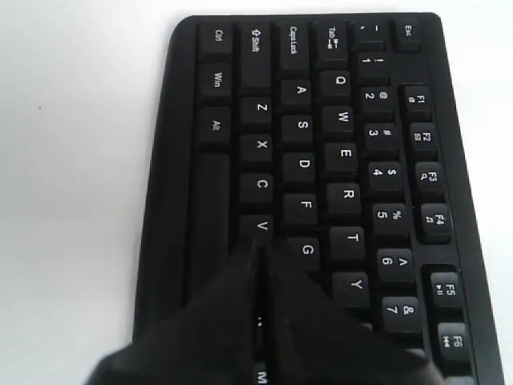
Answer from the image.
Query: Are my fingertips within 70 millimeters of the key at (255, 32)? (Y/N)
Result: N
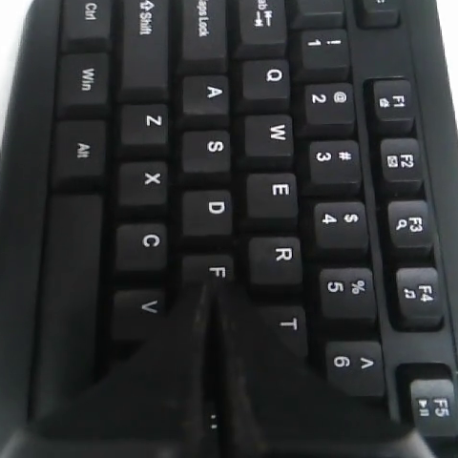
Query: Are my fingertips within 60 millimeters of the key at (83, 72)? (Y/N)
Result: N
